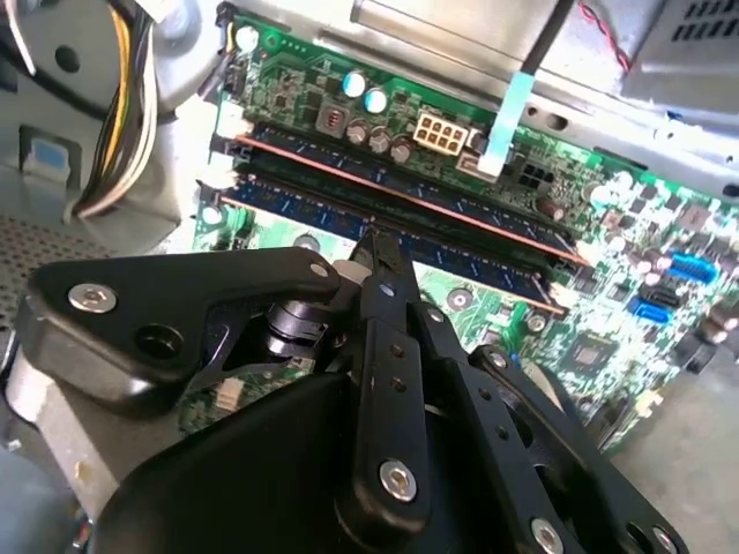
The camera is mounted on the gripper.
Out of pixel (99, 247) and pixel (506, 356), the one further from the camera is pixel (99, 247).
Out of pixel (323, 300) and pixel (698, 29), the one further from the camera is pixel (698, 29).
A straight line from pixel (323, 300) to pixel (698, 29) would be 15.0 cm long.
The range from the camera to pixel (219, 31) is 17.7 cm.
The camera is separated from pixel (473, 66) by 18.3 cm.
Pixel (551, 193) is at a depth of 18.9 cm.
